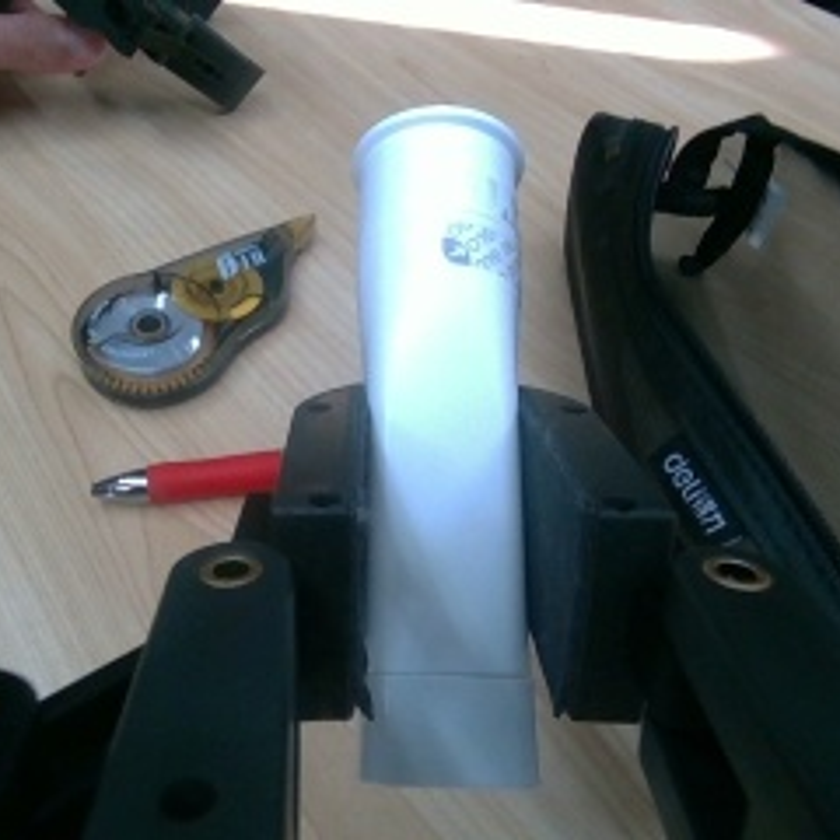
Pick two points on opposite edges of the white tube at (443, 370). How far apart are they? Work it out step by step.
Real size ≈ 9.7 cm
Opposite edges: (439, 106), (451, 785)
Size in pixels = √((451 - 439)² + (785 - 106)²) = 679 px
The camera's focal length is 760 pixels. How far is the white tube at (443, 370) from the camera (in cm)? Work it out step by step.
Depth = focal length · real size / size in pixels = 760 · 9.7 / 679 = 10.9 cm
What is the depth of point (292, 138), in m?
0.335
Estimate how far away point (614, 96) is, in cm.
37.1
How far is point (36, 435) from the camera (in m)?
0.231
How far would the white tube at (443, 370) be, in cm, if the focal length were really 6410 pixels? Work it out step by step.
Depth = focal length · real size / size in pixels = 6410 · 9.7 / 679 = 91.6 cm
